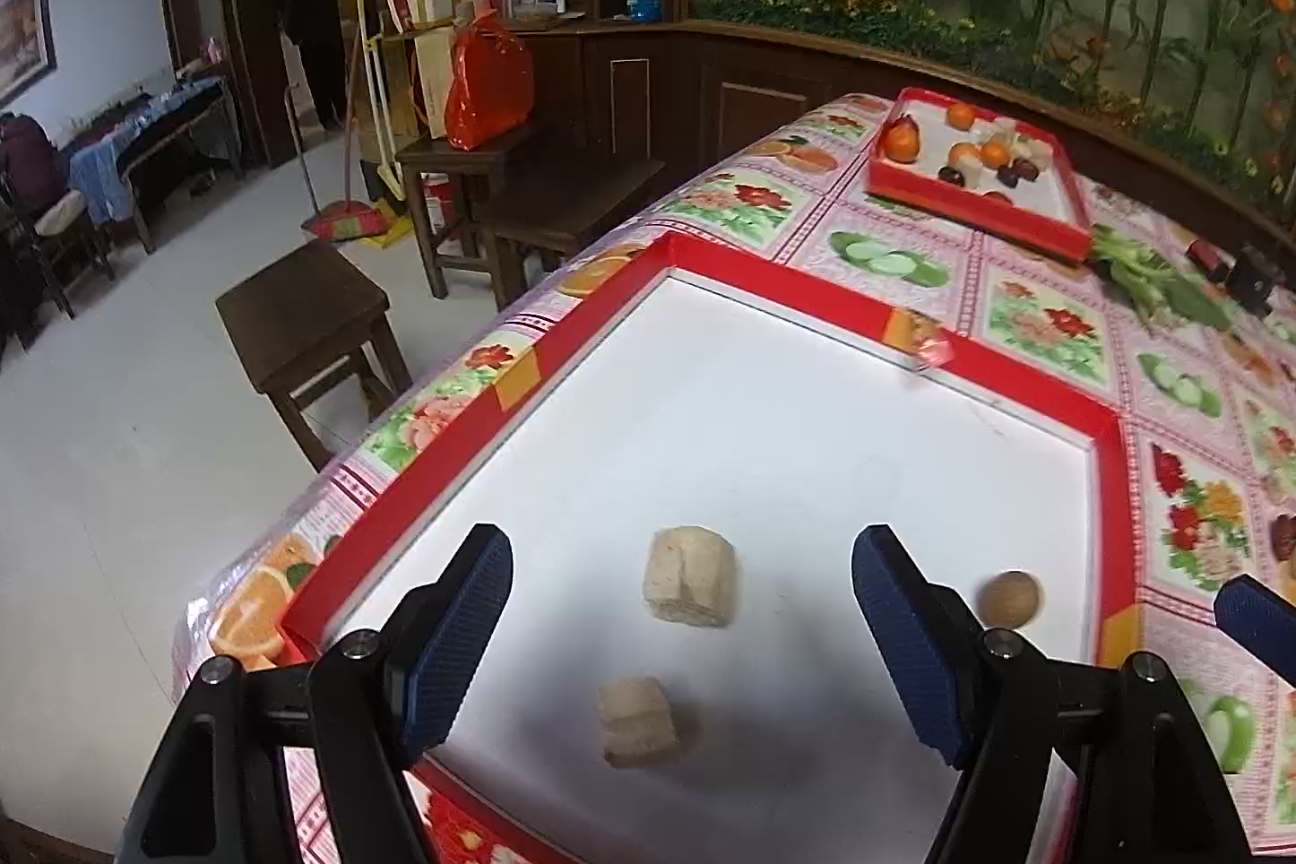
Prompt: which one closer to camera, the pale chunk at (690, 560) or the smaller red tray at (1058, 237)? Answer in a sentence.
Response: In this photo, of the pale chunk at (690, 560) and the smaller red tray at (1058, 237), the one closer to the camera is the pale chunk.

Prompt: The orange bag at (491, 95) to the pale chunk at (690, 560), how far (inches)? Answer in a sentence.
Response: The orange bag at (491, 95) and the pale chunk at (690, 560) are 46.3 inches apart.

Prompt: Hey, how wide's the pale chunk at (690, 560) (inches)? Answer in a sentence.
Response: A grasp on the pale chunk at (690, 560) requires a jaw opening of about 0.9 inches.

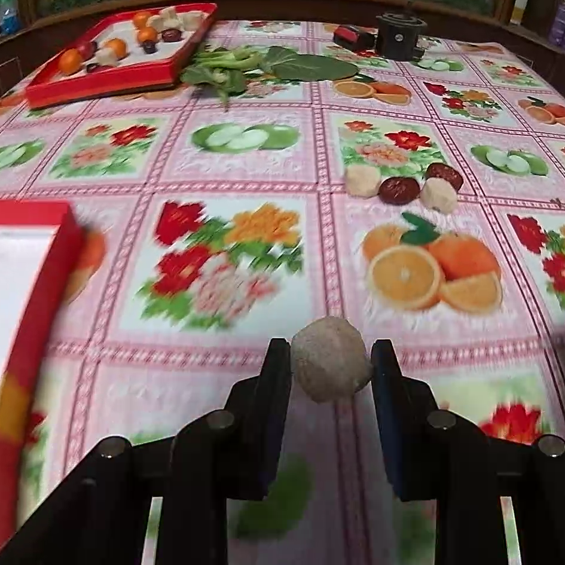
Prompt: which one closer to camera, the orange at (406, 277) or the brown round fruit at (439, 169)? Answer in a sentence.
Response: In this photo, of the orange at (406, 277) and the brown round fruit at (439, 169), the one closer to the camera is the orange.

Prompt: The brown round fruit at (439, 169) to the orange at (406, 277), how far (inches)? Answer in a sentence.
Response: The brown round fruit at (439, 169) and the orange at (406, 277) are 3.3 inches apart.

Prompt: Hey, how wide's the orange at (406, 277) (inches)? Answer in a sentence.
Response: A grasp on the orange at (406, 277) requires a jaw opening of about 1.4 inches.

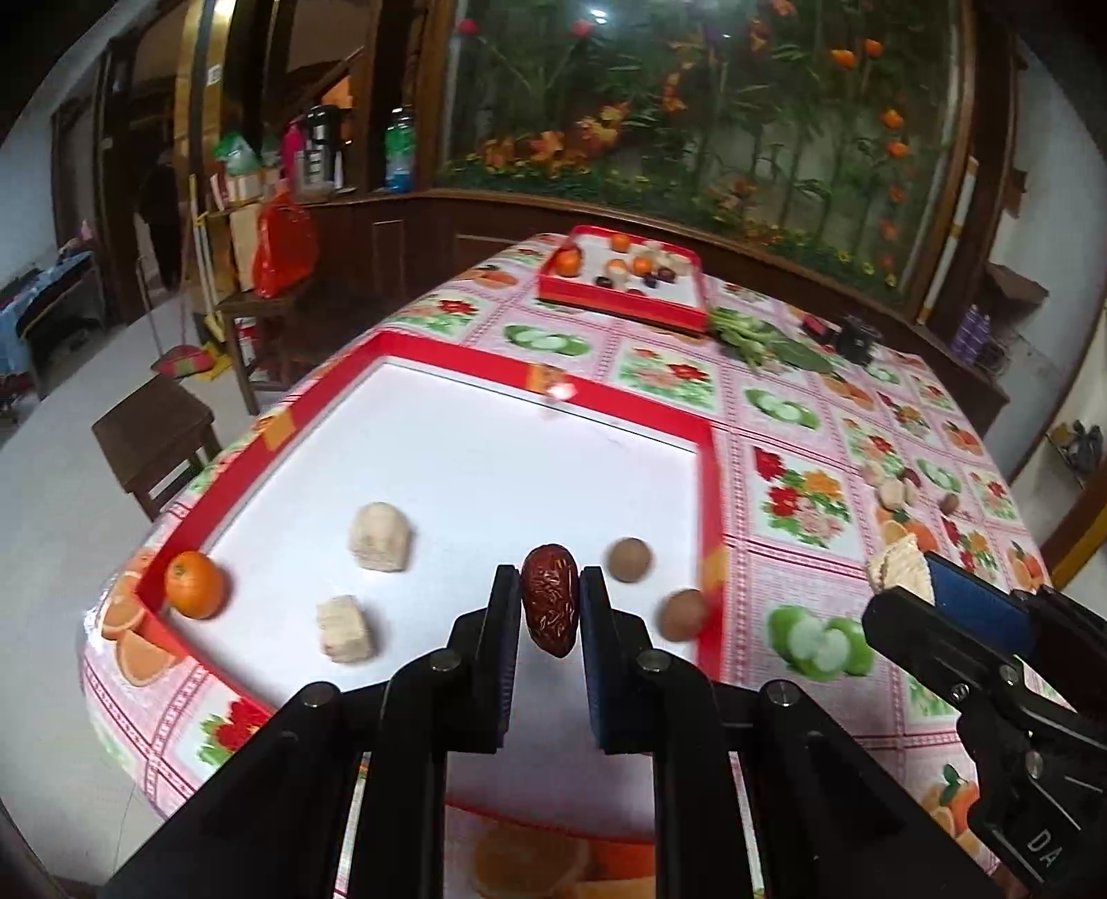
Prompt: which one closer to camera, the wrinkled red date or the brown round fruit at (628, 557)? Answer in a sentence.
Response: In this photo, of the wrinkled red date and the brown round fruit at (628, 557), the one closer to the camera is the wrinkled red date.

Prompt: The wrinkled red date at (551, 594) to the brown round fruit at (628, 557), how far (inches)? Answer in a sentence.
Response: The wrinkled red date at (551, 594) and the brown round fruit at (628, 557) are 2.6 inches apart.

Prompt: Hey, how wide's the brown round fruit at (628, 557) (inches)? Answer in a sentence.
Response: A grasp on the brown round fruit at (628, 557) requires a jaw opening of about 0.8 inches.

